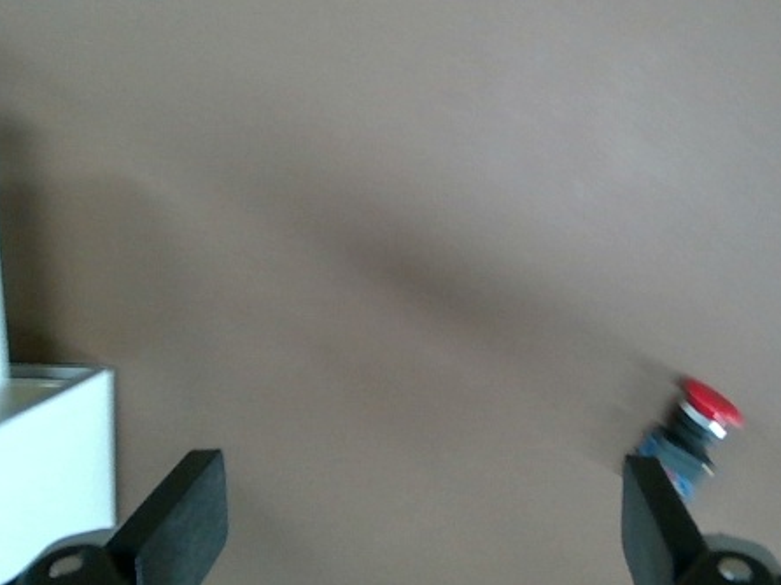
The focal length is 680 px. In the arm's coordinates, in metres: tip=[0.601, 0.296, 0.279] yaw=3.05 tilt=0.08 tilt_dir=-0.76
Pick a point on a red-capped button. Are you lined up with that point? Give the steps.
Red-capped button: at (703, 396)
Going straight down, the gripper lands at: (483, 288)
Gap right in the picture: about 0.136 m
Gap up in the picture: about -0.065 m
Picture right, in the arm's axes = (cos(yaw), sin(yaw)) = (cos(3.05), sin(3.05)) = (-0.996, 0.091)
Picture up, in the arm's axes = (-sin(yaw), cos(yaw)) = (-0.091, -0.996)
Move = gap right * picture right + gap up * picture up = 0.136 * (-0.996, 0.091) + (-0.065) * (-0.091, -0.996) = (-0.130, 0.077) m
New position = tip + move = (0.601, 0.296) + (-0.130, 0.077) = (0.471, 0.373) m
Distance to move = sqrt((-0.130)^2 + 0.077^2) = 0.151 m
Lined up (within 0.02 m)? 0.151 >= 0.02, so no
